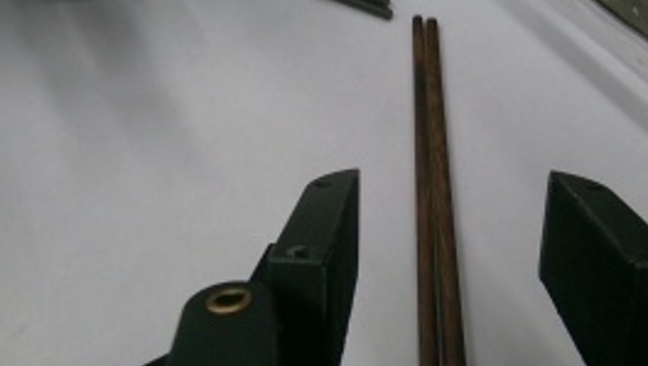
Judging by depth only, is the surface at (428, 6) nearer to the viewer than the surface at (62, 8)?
yes
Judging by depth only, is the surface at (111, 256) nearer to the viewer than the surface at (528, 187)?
no
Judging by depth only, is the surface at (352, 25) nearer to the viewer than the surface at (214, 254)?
no
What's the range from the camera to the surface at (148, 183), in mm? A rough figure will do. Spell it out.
two hundred seven millimetres
